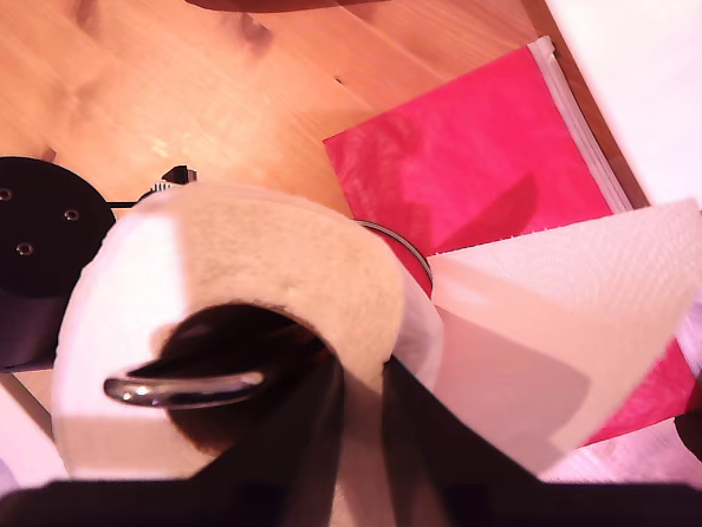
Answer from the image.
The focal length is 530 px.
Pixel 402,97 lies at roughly 39.1 cm from the camera.
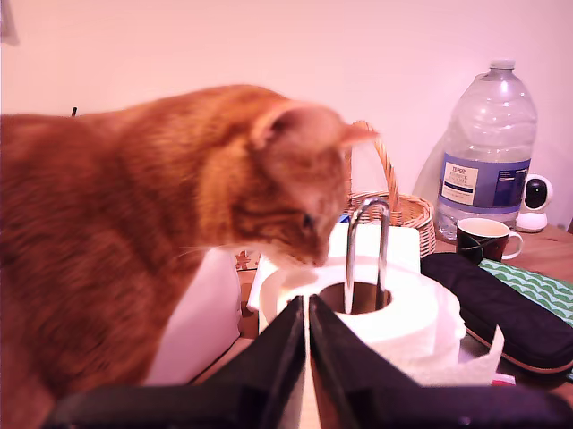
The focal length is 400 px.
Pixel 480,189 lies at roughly 75.2 cm from the camera.
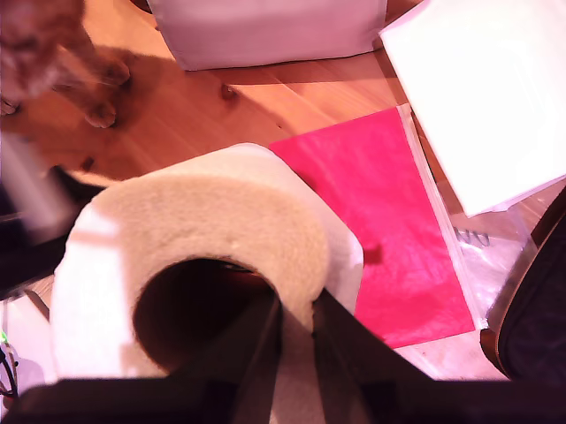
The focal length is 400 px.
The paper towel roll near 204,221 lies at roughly 10.9 cm from the camera.
